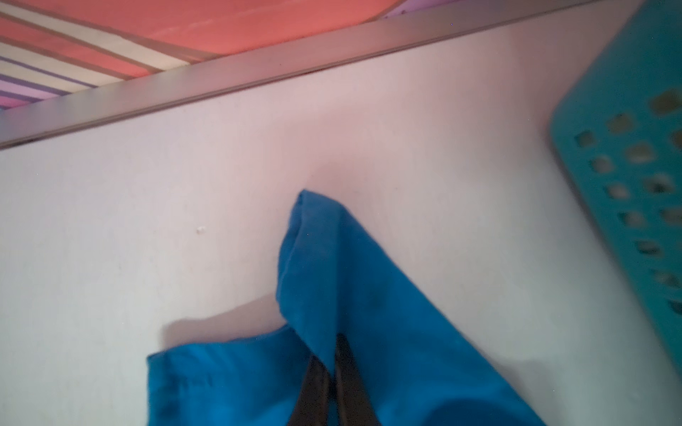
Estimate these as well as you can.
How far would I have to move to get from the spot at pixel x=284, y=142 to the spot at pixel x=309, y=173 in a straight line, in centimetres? 2.0 centimetres.
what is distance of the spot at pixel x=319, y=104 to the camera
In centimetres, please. 12.1 centimetres.
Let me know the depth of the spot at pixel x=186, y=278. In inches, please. 4.4 inches.
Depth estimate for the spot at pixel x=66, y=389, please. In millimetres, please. 106 millimetres.
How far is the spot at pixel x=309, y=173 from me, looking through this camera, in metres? 0.116 metres.
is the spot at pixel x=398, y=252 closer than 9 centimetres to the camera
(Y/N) N.
